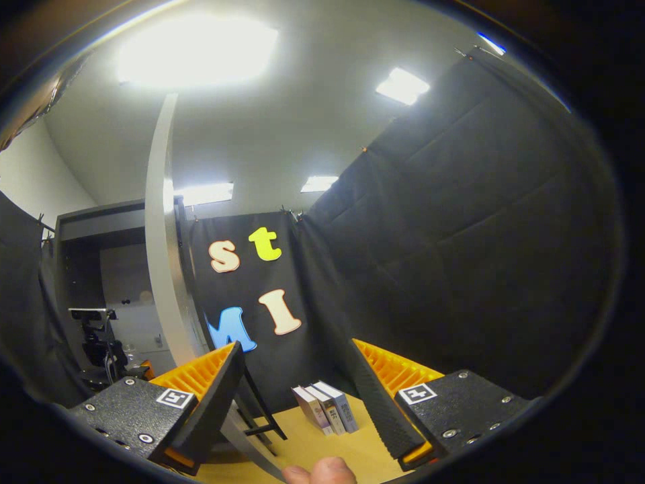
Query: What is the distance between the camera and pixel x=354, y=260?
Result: It's about 106.0 centimeters away.
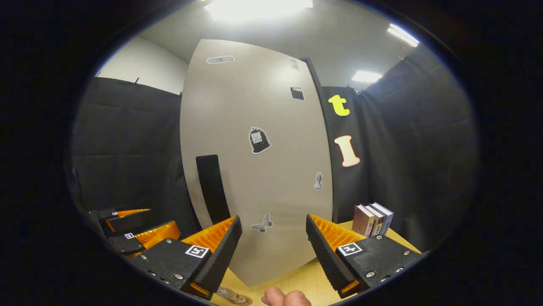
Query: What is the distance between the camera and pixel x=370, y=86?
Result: It's about 89.5 centimeters away.
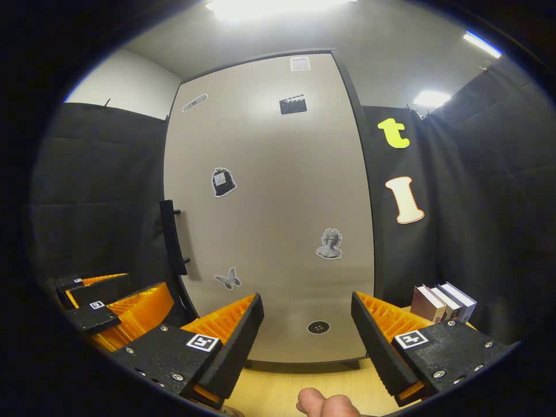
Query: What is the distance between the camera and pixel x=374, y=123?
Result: It's about 105.8 centimeters away.
